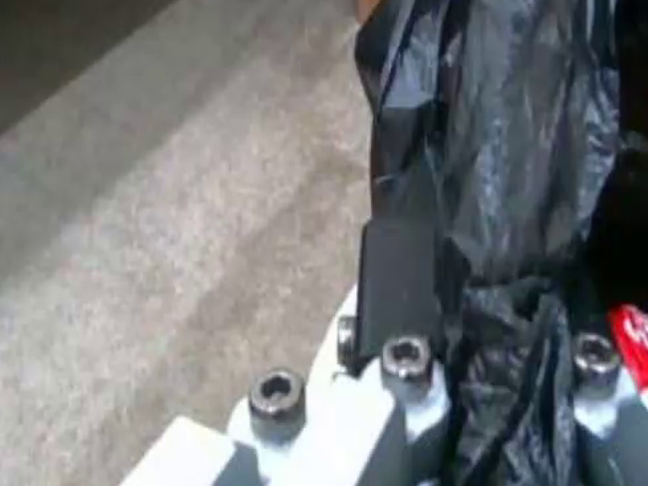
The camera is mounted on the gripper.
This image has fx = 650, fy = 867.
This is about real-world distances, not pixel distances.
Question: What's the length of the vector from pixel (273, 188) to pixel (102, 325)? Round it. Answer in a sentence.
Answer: It's about 19 centimetres.

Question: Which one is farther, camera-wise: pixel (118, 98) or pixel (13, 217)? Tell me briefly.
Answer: Looks like pixel (118, 98).

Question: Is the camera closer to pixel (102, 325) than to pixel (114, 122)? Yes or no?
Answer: yes

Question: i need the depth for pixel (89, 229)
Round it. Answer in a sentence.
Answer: The depth is 64 centimetres.

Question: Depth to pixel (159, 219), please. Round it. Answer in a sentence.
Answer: The depth is 64 centimetres.

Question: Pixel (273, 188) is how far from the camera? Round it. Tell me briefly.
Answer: 66 centimetres from the camera.

